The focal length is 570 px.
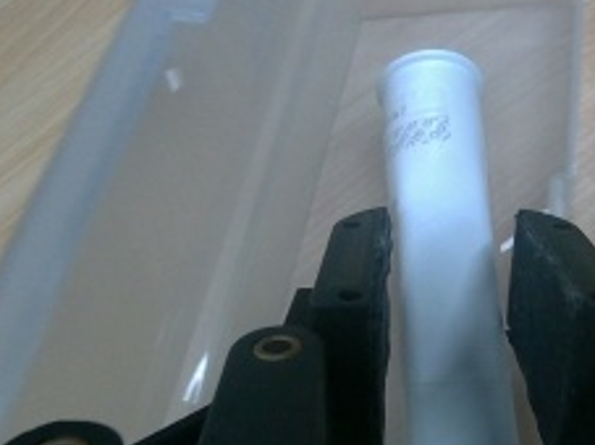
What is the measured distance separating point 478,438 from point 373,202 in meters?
0.079

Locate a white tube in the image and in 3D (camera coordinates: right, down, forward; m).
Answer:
[441,252], at (0.024, 0.005, 0.094)

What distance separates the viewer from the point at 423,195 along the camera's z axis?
10.0 cm

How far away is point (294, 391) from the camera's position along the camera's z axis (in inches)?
2.54

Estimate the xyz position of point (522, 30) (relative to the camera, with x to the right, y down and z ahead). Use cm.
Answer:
(6.5, -5.6, 15.8)

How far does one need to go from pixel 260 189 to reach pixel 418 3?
3.20 inches

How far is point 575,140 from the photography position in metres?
0.135

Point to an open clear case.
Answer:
(158, 229)

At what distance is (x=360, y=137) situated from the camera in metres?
0.163

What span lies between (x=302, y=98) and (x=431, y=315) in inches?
3.77

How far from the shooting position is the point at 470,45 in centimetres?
16.3

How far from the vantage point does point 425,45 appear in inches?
6.65

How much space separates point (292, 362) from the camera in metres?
0.070

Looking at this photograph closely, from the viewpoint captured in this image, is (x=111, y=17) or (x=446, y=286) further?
(x=111, y=17)

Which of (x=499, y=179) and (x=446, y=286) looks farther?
(x=499, y=179)

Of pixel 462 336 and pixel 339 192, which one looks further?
pixel 339 192

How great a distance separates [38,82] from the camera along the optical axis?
237 mm

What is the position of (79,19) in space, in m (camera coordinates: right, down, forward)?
(-0.085, -0.081, 0.248)
